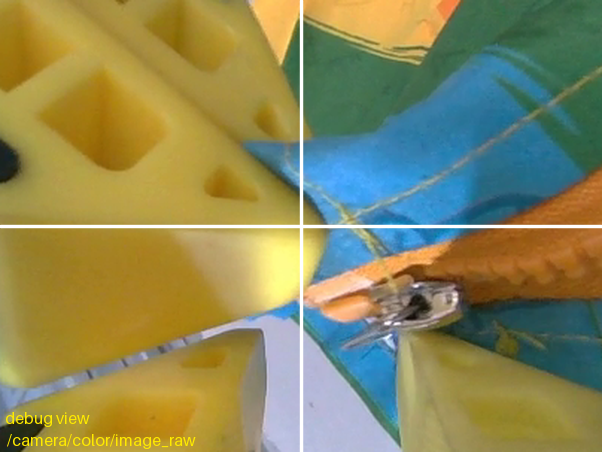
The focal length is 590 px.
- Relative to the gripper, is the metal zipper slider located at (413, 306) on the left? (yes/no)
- no
